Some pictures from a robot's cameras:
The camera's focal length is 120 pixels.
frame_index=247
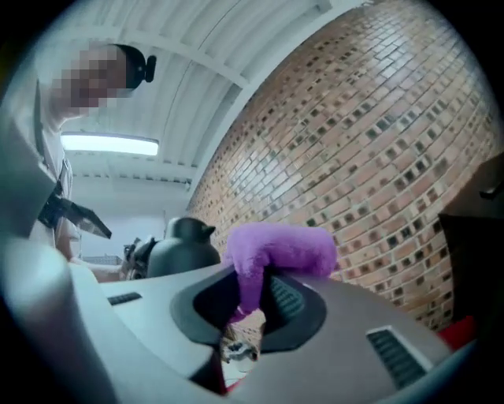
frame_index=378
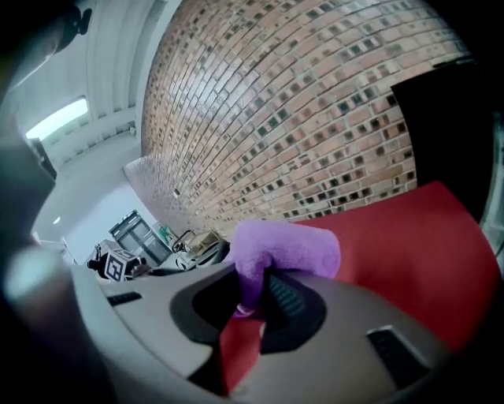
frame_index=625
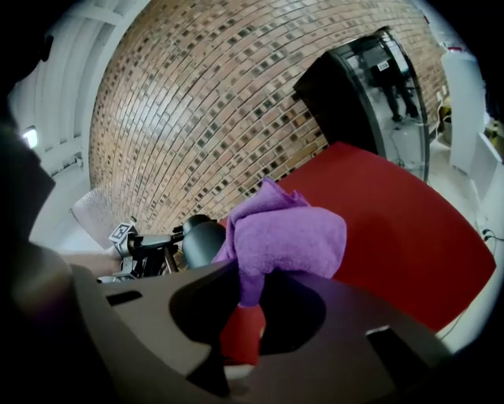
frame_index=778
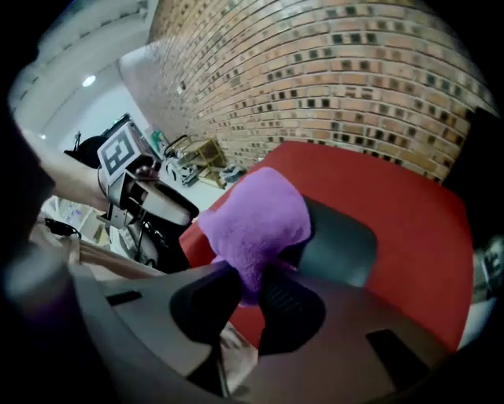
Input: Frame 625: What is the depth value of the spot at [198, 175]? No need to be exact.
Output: Somewhere near 83 centimetres.
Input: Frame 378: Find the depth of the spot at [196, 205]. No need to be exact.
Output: 150 centimetres from the camera.
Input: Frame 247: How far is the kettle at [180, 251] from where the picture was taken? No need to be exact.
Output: 16 centimetres from the camera.
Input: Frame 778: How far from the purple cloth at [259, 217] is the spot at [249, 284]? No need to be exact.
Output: I get 6 centimetres.
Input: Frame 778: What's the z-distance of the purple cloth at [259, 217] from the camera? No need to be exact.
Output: Estimated at 10 centimetres.
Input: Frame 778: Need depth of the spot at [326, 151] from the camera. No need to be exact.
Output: Its depth is about 36 centimetres.
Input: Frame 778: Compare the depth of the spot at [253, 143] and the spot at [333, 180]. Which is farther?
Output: It's the spot at [253, 143].
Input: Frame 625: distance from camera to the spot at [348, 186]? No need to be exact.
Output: Approximately 26 centimetres.
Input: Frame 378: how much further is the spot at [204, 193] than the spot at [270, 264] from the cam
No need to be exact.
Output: 113 centimetres.
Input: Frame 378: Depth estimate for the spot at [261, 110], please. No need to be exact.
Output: The spot at [261, 110] sits about 52 centimetres away.
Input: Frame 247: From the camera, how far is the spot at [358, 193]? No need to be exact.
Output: Approximately 41 centimetres.
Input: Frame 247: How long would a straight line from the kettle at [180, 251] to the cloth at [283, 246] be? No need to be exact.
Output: It comes to 17 centimetres.
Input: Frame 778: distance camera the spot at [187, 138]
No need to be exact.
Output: Around 201 centimetres.
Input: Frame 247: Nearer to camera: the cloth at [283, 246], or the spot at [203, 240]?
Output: Pretty sure it's the cloth at [283, 246].
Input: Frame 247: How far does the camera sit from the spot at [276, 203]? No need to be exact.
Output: It's roughly 74 centimetres from the lens.
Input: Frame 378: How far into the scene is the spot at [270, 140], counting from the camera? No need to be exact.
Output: I'd say 59 centimetres.
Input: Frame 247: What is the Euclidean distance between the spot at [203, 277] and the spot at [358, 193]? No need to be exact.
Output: ~62 centimetres
